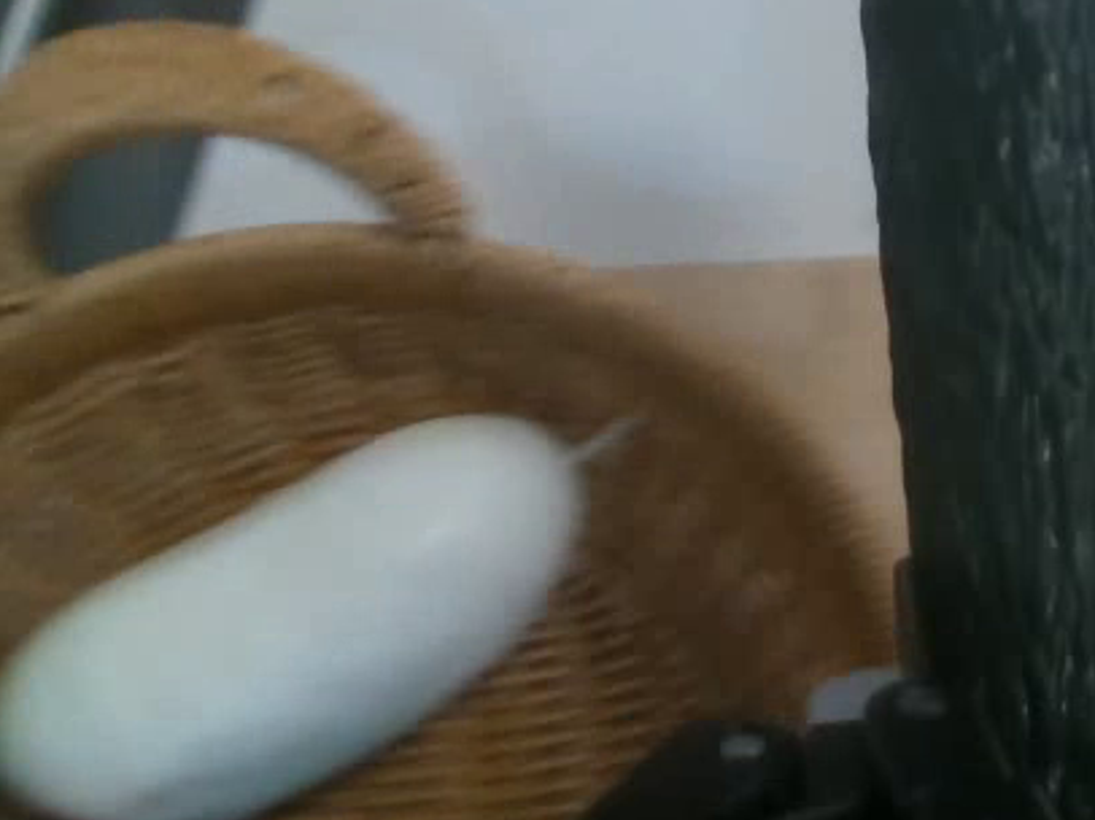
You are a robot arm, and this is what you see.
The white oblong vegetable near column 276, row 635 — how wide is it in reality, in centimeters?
Roughly 5.6 cm.
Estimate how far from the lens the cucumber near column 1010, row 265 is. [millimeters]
The cucumber near column 1010, row 265 sits about 163 mm away.
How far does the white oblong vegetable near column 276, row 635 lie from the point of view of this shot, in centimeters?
31.8 cm or so.
